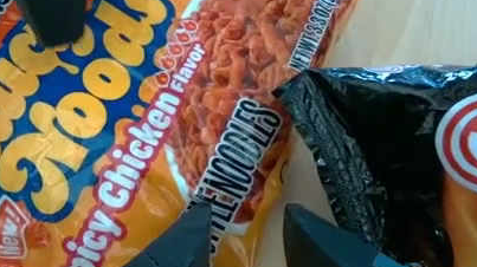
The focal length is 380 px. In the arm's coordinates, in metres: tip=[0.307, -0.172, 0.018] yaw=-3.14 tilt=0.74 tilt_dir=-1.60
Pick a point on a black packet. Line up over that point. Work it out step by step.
Black packet: at (443, 171)
Spot straight below the gripper: (242, 223)
Error right in the image ≈ 0.047 m
Error up in the image ≈ 0.007 m
Image right, in the arm's axes = (cos(yaw), sin(yaw)) = (cos(-3.14), sin(-3.14)) = (-1.000, -0.002)
Image up, in the arm's axes = (-sin(yaw), cos(yaw)) = (0.002, -1.000)
Move = error right * image right + error up * image up = 0.047 * (-1.000, -0.002) + 0.007 * (0.002, -1.000) = (-0.047, -0.007) m
Target = tip + move = (0.307, -0.172) + (-0.047, -0.007) = (0.260, -0.179) m
Distance to move = sqrt((-0.047)^2 + (-0.007)^2) = 0.048 m
Lined up before moving (within 0.02 m)? 0.048 >= 0.02, so no
